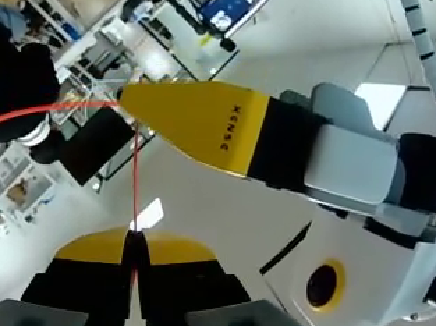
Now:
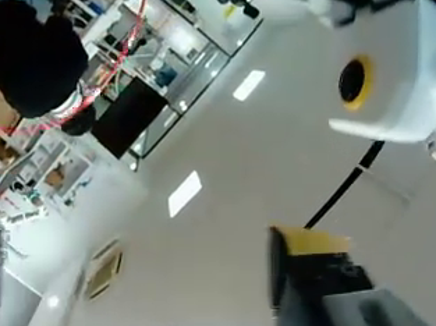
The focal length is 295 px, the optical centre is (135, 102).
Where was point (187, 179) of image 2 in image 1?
[149, 205]
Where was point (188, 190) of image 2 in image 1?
[150, 217]
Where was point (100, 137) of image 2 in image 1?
[66, 163]
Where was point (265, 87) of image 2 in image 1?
hidden
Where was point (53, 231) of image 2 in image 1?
[12, 248]
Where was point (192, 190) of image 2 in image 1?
[154, 217]
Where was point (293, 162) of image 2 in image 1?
[257, 199]
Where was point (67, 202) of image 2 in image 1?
[28, 218]
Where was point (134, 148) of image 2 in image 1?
[98, 171]
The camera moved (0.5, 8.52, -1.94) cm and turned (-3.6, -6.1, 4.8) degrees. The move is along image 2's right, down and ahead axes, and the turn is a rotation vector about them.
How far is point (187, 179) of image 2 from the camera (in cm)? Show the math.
In image 1: (149, 205)
Lens distortion: too large to triangulate
Depth by eye ≈ 408.9 cm
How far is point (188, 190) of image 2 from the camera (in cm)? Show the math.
In image 1: (150, 217)
Lens distortion: too large to triangulate
Depth by eye ≈ 380.5 cm
